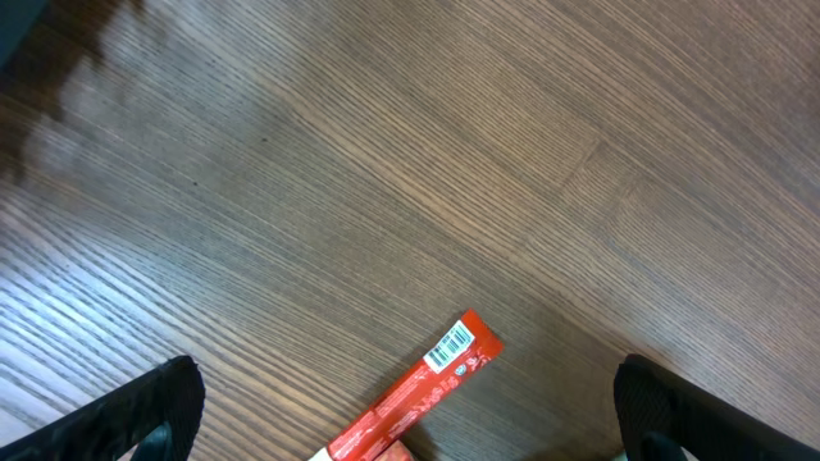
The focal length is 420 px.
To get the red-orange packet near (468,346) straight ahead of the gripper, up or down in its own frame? Down.
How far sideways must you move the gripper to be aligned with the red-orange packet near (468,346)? 35 mm right.
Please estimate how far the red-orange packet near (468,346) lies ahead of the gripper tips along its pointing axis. About 129 mm.
